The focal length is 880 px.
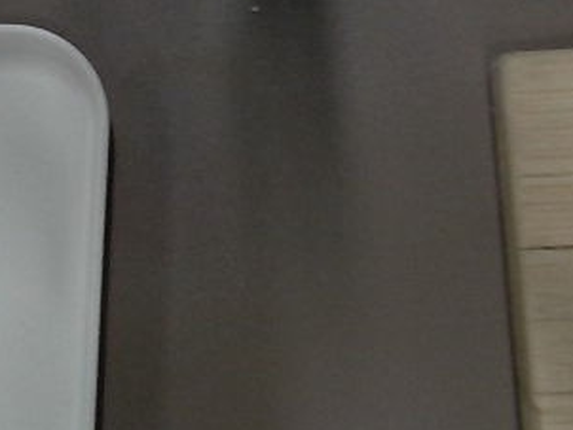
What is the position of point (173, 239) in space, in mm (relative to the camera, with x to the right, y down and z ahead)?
(-38, 8, 297)

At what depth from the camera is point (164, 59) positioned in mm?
302

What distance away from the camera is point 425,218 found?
0.979 ft

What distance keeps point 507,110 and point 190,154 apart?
104mm

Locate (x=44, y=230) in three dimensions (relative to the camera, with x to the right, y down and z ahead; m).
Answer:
(-0.083, 0.005, 0.295)

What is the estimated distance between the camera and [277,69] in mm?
302

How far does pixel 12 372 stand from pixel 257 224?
0.319 feet

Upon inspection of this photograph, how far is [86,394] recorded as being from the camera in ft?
0.949

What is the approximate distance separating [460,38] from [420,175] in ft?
0.158

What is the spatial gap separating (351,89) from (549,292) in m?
0.090

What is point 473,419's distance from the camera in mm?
293

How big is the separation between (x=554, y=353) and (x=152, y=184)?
13.9 cm

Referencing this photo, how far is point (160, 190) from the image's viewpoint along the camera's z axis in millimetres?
298

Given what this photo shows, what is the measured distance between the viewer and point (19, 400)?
28.9cm

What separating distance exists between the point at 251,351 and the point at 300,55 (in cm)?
10.2

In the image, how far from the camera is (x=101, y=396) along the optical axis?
0.292 m

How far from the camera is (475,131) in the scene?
30.1 cm

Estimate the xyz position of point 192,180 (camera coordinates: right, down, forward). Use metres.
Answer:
(-0.032, -0.012, 0.298)
